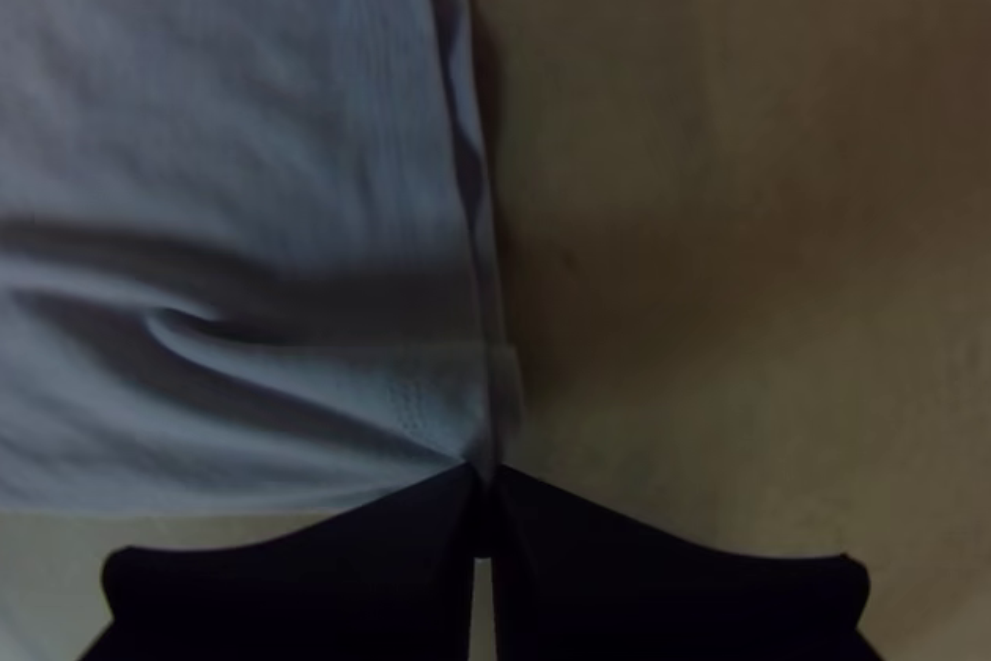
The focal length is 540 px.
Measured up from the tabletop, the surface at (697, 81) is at 0.0cm.
